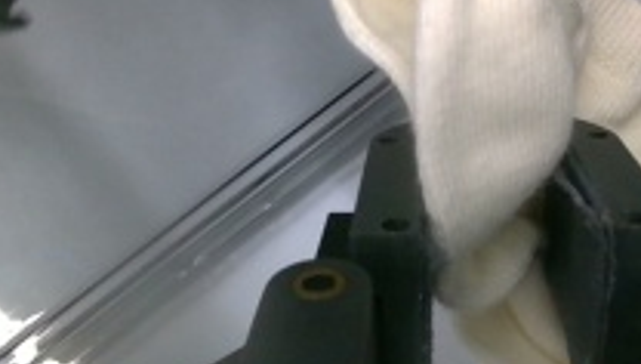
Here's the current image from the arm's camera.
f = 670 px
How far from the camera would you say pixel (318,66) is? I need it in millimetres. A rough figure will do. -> About 153 millimeters
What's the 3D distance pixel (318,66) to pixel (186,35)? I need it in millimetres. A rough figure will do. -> About 35 millimeters
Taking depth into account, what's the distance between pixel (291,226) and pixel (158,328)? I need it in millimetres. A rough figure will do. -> About 34 millimeters
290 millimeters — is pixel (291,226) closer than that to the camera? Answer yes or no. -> Yes
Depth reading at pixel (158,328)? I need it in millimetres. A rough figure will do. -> About 148 millimeters
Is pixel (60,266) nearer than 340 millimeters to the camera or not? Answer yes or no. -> Yes
